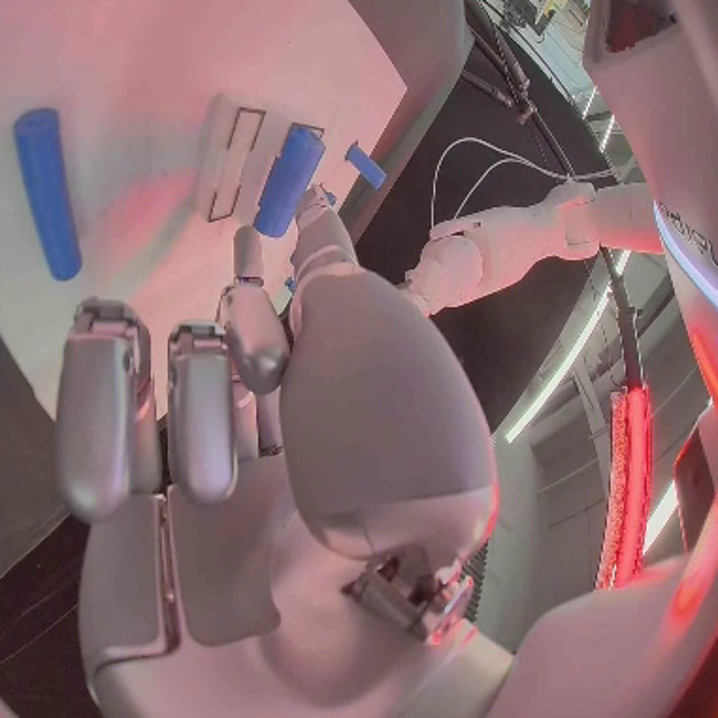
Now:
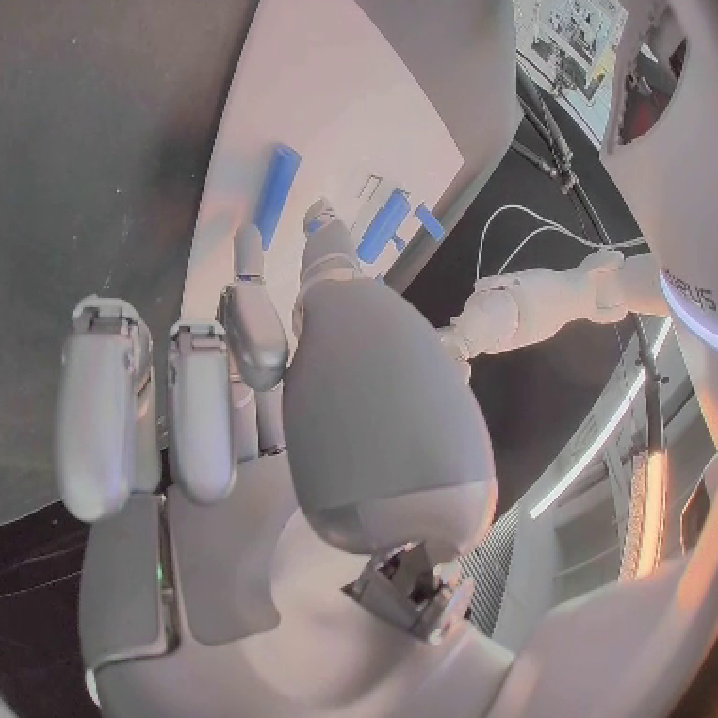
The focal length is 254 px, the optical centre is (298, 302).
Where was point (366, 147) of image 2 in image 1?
[228, 74]
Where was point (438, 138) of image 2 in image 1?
[363, 56]
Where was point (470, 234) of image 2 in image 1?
[420, 177]
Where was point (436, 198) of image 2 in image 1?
[375, 139]
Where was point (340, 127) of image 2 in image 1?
[155, 49]
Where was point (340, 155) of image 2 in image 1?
[175, 96]
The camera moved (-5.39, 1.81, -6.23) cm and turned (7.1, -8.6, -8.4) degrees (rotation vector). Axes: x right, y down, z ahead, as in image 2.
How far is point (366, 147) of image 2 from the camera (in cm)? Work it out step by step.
In image 1: (228, 74)
Lens distortion: too large to triangulate
Depth ≈ 16.8 cm
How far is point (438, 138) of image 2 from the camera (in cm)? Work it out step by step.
In image 1: (363, 56)
Lens distortion: too large to triangulate
Depth ≈ 22.7 cm
